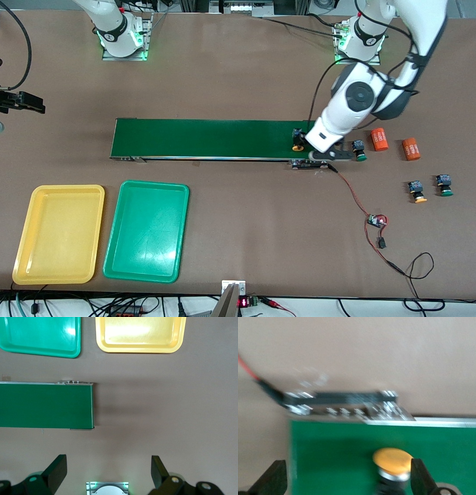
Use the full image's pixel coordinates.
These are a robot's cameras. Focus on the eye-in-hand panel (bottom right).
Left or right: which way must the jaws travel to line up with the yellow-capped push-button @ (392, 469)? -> Right.
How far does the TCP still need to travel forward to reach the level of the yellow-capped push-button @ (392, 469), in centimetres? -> 4.9 centimetres.
